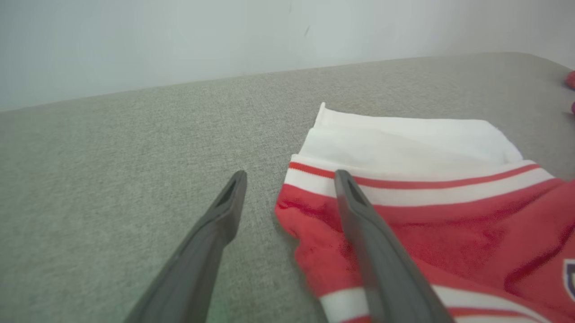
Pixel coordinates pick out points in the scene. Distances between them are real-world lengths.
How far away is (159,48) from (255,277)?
15.50 inches

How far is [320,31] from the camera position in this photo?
395 millimetres

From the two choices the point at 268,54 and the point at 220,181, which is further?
the point at 268,54

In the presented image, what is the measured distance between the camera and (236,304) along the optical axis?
0.261ft

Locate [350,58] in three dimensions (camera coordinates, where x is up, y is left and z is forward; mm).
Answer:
(241, -130, 450)

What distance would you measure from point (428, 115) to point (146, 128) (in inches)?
8.44

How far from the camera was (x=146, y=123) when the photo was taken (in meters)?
0.148

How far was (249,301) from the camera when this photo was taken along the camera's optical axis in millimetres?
81

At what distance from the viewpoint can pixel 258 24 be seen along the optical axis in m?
0.356

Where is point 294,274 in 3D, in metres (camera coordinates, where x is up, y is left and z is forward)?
(-0.042, -0.002, 0.088)

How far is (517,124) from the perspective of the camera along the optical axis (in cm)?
17.7

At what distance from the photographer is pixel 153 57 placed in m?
0.338

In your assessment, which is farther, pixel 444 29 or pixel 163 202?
pixel 444 29

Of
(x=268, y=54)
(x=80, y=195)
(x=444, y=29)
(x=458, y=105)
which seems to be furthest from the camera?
(x=444, y=29)

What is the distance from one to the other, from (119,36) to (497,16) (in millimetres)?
805

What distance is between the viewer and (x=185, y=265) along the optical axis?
62mm

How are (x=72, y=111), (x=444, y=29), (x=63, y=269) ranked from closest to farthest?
1. (x=63, y=269)
2. (x=72, y=111)
3. (x=444, y=29)

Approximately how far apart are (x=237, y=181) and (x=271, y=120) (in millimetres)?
74

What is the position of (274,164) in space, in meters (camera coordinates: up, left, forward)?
(0.004, 0.008, 0.127)

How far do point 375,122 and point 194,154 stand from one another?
0.429 feet

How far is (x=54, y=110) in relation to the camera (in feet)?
0.523

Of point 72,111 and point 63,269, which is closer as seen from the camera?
point 63,269

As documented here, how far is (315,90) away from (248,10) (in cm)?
25.1
